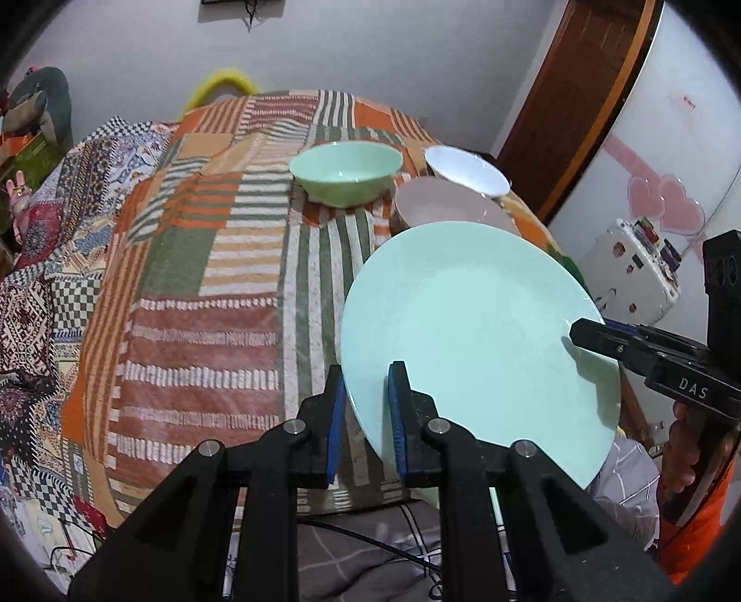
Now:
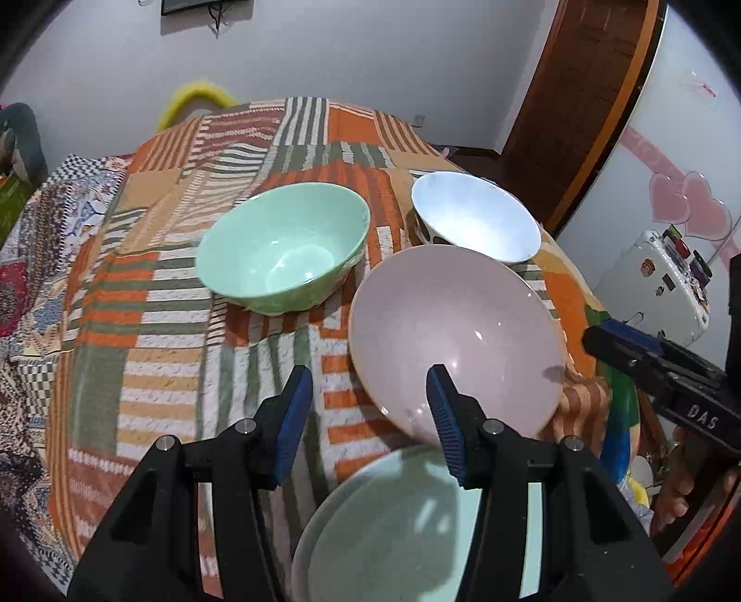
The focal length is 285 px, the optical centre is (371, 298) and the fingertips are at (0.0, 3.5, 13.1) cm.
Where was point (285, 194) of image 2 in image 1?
[343, 146]
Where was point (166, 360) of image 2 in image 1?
[253, 234]
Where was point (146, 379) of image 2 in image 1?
[235, 245]
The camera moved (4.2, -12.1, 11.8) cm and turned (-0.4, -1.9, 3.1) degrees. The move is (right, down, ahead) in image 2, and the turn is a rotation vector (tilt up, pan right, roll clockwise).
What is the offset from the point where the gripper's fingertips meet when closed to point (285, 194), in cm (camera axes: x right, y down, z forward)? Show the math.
In image 1: (343, 146)
Lens distortion: noticeable, but triangulation still works here
With the camera's turn undone = (343, 146) rotated by (0.4, 1.9, -3.1) degrees = (344, 145)
Shift in x = 344 - 285 = 59 px
Pixels from centre = 344 - 371 = -27 px
Depth = (focal length × move right - pixels from centre × move ahead) / shift = (285 × 4.2 - (-27) × 11.8) / 59 = (1197 - (-318.6)) / 59 = 1515.6 / 59 = 25.7 cm
Right of the camera ≈ -8.5 cm
Down from the camera ≈ -10.2 cm
Offset = (right, down, depth) - fingertips = (-8.5, -10.2, 25.7) - (0.0, 3.5, 13.1) = (-8.5, -13.7, 12.6) cm
Is that point where the fingertips would close? no
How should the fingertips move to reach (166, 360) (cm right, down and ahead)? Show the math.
In image 1: (253, 234)
Lens distortion: too large to triangulate
Estimated depth ≈ 18.7 cm
Right of the camera ≈ -17.0 cm
Down from the camera ≈ 5.1 cm
Offset = (right, down, depth) - fingertips = (-17.0, 5.1, 18.7) - (0.0, 3.5, 13.1) = (-17.0, 1.6, 5.6) cm
Is that point where the fingertips would close? no
